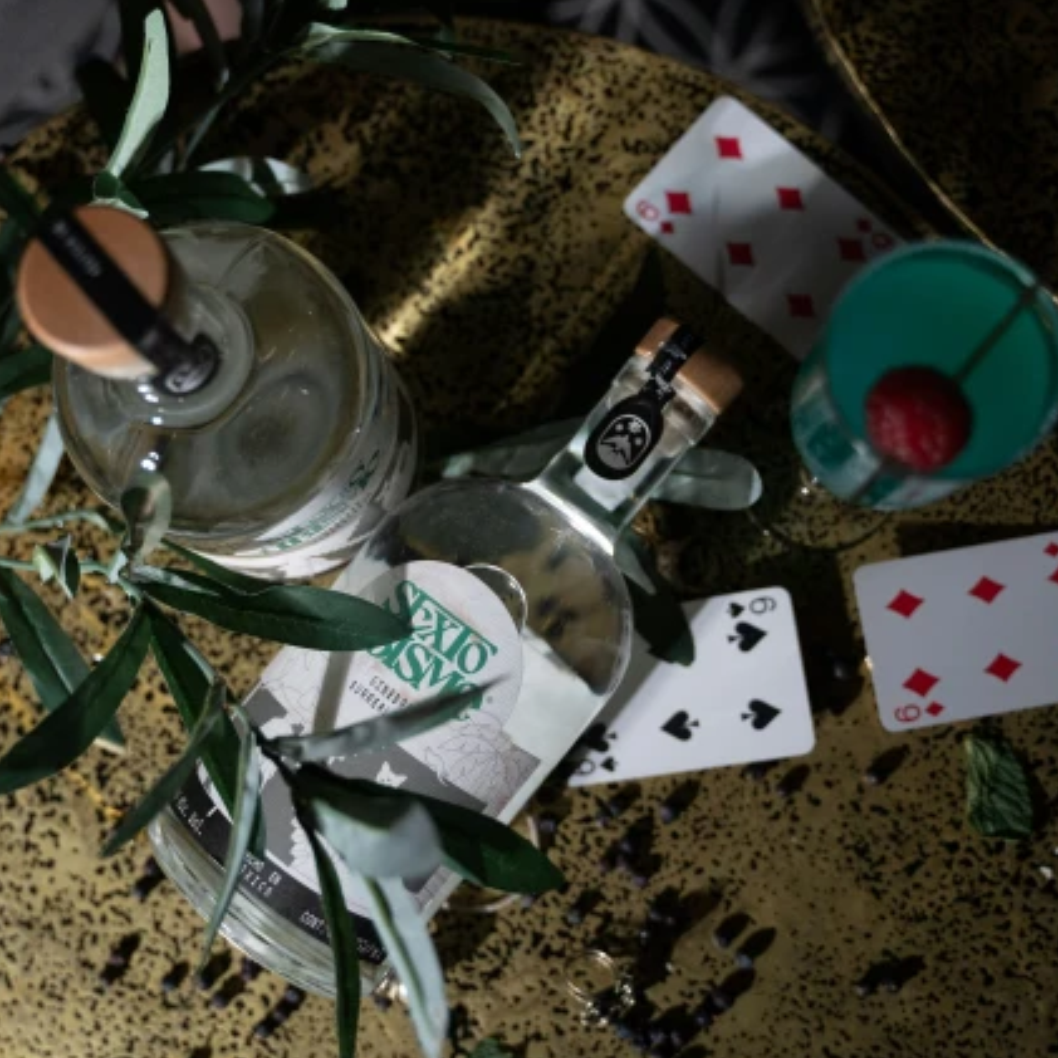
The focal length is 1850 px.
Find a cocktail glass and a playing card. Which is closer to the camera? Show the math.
Cocktail glass: pixel (936, 335), depth ≈ 57.6 cm
Playing card: pixel (757, 222), depth ≈ 66.1 cm
Comparison: 57.6 < 66.1
Closer to the camera: cocktail glass
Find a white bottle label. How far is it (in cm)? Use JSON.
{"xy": [370, 692], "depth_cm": 56.7}
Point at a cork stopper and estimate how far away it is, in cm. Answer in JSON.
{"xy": [74, 302], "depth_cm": 41.4}
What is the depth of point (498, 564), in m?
0.58
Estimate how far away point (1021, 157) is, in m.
0.66
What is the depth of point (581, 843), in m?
0.65
